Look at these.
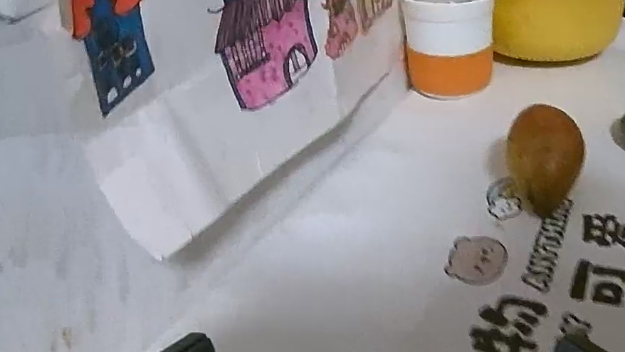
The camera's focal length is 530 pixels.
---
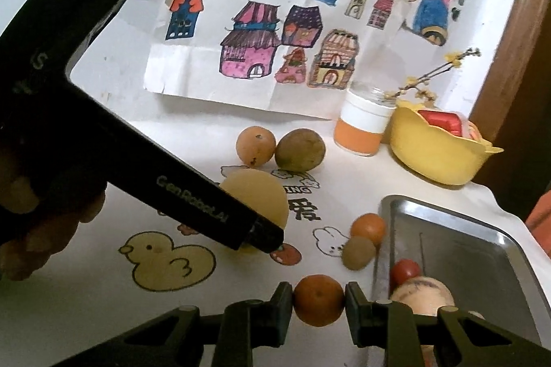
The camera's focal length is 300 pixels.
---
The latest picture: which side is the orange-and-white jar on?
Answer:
right
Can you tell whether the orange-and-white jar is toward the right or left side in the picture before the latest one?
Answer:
right
